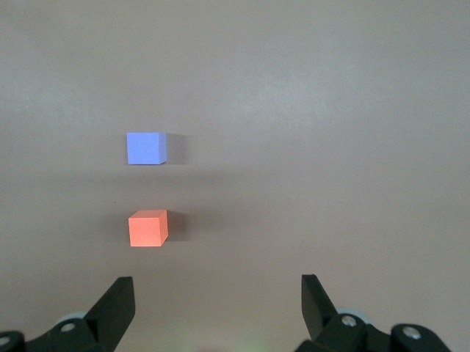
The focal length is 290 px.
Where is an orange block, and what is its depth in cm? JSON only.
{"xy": [147, 228], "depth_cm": 56.4}
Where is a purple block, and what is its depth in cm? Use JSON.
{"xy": [146, 148], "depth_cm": 53.6}
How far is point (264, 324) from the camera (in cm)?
66.6
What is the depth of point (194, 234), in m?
0.631
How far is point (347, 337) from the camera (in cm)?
9.5
